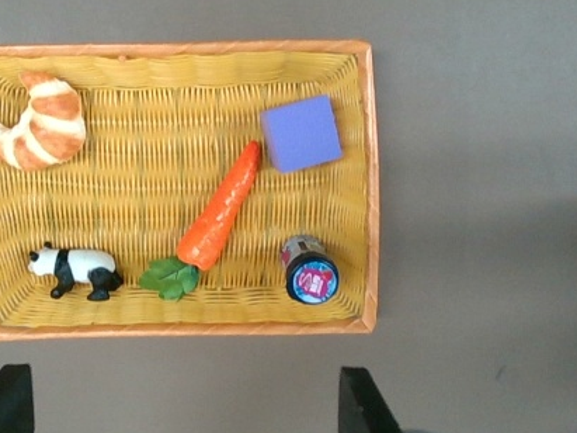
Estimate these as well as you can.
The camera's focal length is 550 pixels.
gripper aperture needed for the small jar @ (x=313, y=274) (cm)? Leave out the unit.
4.5

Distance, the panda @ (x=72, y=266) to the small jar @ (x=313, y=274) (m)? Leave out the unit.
0.243

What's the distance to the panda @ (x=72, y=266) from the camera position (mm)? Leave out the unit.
555

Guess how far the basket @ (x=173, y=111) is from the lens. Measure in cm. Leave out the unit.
56.7

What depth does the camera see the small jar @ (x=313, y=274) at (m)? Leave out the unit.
0.503

